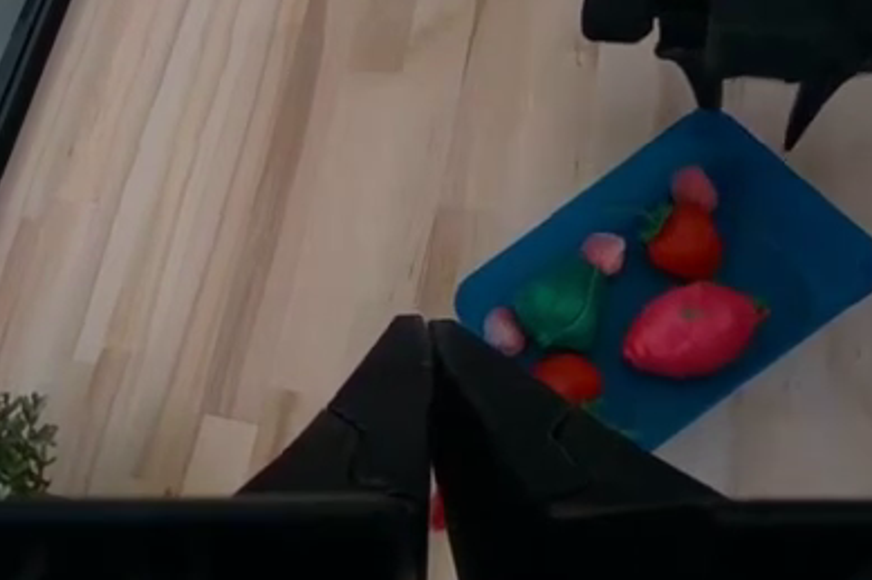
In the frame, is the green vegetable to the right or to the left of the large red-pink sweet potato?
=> Left.
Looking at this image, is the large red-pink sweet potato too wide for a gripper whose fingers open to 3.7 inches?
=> No.
